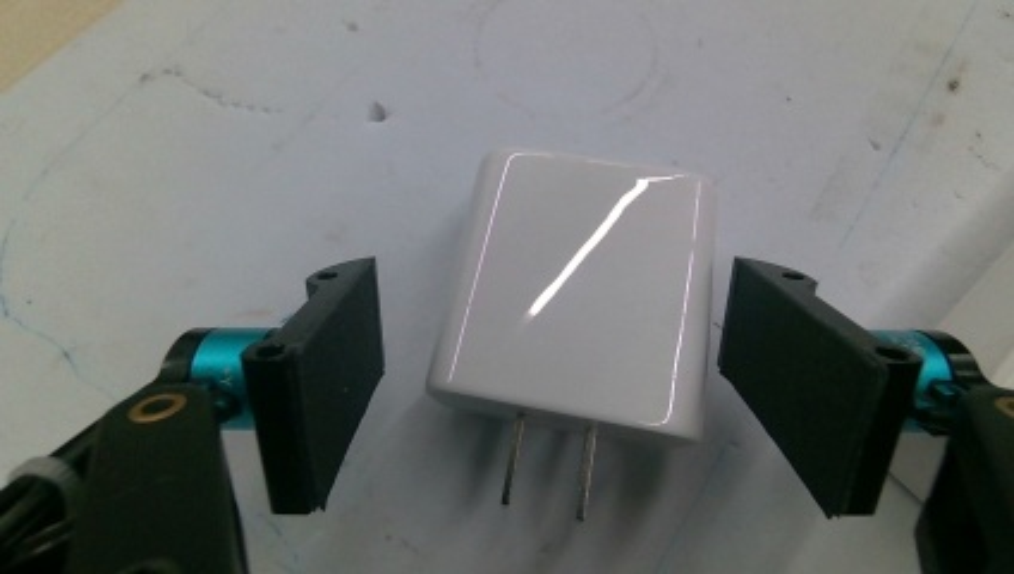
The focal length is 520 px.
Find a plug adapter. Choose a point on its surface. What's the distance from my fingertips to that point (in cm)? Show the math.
Where the fingertips would meet: at (554, 316), depth ~ 11.2 cm
Plug adapter: at (572, 347), depth ~ 8.5 cm
Ahead = object depth - fingertip depth = 8.5 - 11.2 = -2.7 cm
Right of the fingertips ~ 0.0 cm
Down from the fingertips ~ 0.3 cm
Total distance = sqrt(ahead**2 + right**2 + down**2) = sqrt((-2.7)**2 + 0.0**2 + 0.3**2) = 2.7 cm
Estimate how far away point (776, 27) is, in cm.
14.0
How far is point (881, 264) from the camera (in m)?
0.111
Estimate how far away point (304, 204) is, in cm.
12.2
